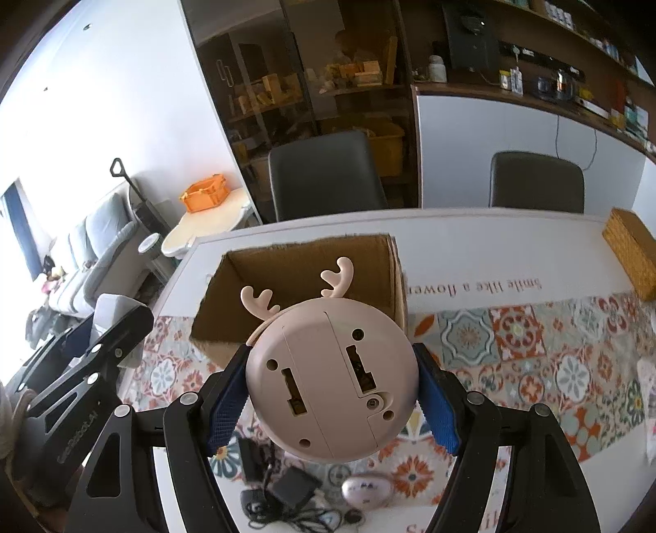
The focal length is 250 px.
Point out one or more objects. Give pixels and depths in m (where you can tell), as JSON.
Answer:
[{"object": "pink round deer-antler gadget", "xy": [328, 381], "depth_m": 0.084}, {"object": "pale oval mouse", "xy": [367, 490], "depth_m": 0.209}, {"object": "woven basket", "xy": [634, 250]}, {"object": "patterned table runner", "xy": [513, 340], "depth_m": 0.312}]

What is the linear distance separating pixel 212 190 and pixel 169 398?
132.4cm

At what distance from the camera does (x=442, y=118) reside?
0.724m

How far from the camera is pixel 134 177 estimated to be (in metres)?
1.466

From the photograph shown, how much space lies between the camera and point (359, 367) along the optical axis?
0.087 metres

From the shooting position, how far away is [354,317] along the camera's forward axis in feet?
0.292

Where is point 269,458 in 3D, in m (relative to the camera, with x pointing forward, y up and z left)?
(0.270, -0.234, 0.082)

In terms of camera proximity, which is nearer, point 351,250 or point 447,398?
point 447,398

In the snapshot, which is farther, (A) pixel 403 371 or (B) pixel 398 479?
(B) pixel 398 479

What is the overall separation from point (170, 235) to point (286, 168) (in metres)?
0.998

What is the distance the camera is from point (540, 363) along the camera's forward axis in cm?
27.2

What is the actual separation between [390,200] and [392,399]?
126.9 centimetres

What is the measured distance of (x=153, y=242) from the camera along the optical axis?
1288 millimetres

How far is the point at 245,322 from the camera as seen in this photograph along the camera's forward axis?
0.370 metres

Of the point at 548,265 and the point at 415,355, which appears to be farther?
the point at 548,265

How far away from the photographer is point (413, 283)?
429 mm

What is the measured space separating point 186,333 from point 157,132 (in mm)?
1644

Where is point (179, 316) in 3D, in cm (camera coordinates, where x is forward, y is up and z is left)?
(49.3, -7.8, 34.3)
